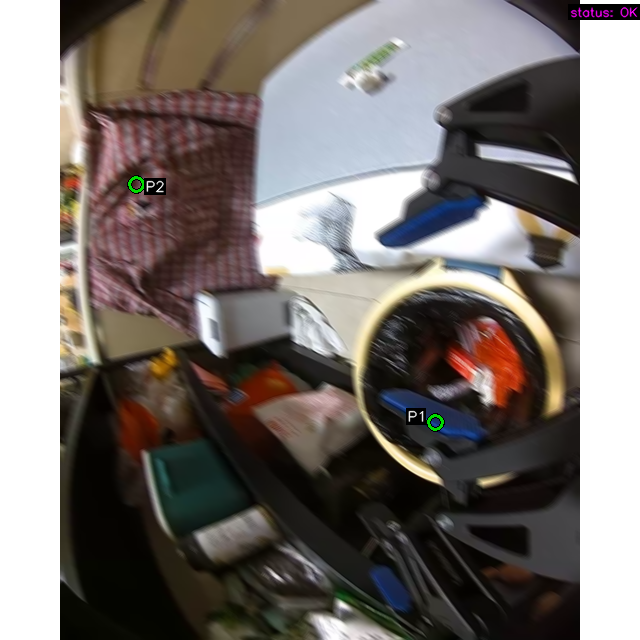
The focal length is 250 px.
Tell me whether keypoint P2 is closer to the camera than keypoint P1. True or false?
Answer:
False.
